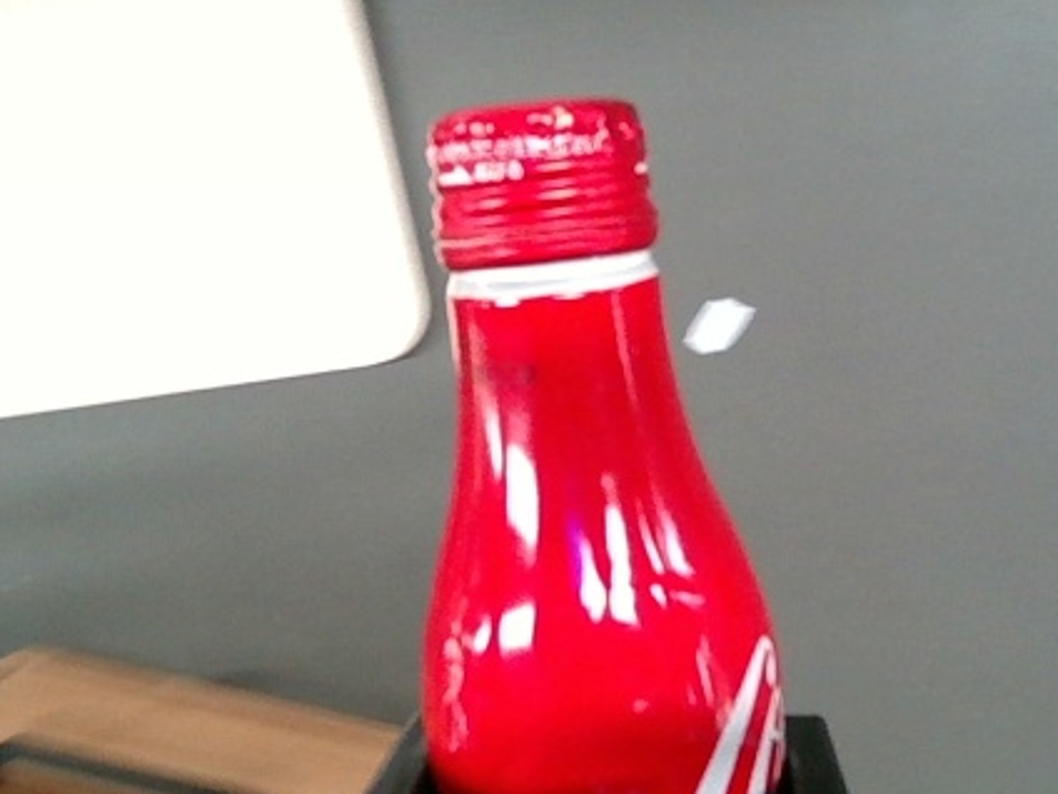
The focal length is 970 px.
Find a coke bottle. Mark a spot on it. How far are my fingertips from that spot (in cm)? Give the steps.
Where the fingertips would meet: at (607, 761), depth: about 15.5 cm
Coke bottle: at (602, 697), depth: about 11.5 cm
Ahead = object depth - fingertip depth = 11.5 - 15.5 = -4.0 cm
Right of the fingertips: about 0.2 cm
Down from the fingertips: about -2.1 cm
Distance = sqrt(ahead^2 + right^2 + down^2) = sqrt((-4.0)^2 + 0.2^2 + (-2.1)^2) = 4.5 cm
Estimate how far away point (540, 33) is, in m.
0.494
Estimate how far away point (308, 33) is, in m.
0.503
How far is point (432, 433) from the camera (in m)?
0.560
